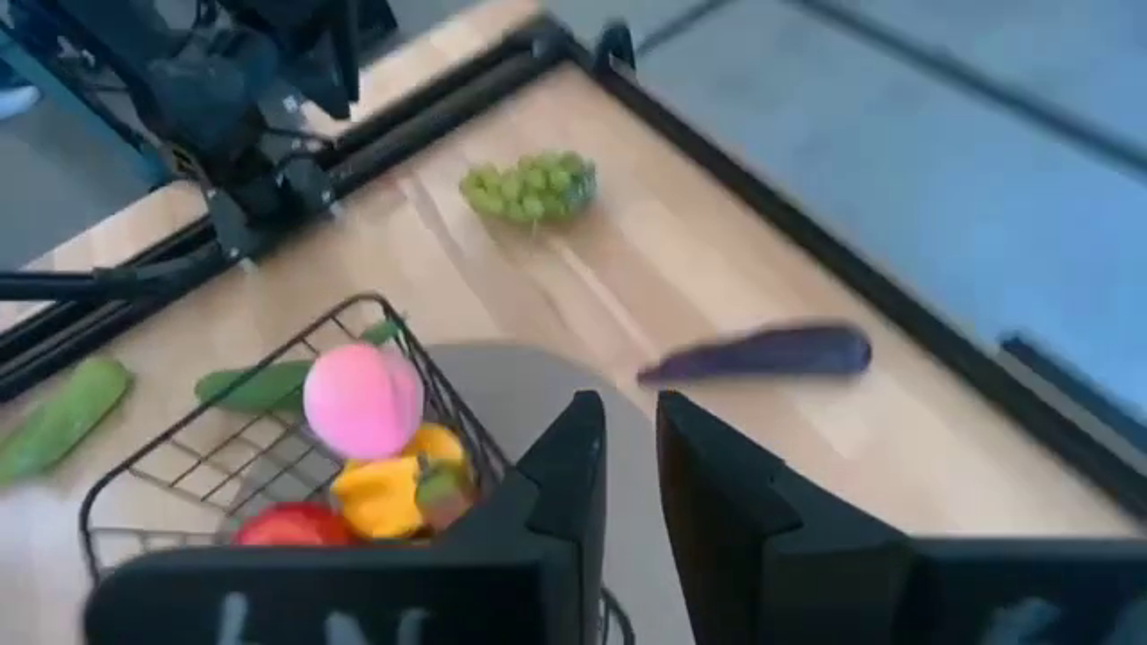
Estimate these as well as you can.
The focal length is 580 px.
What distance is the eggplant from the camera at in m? Approximately 0.416m.
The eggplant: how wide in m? Approximately 0.034m.
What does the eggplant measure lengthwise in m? Approximately 0.145m.
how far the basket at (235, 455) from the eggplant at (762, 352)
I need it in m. Approximately 0.444m.
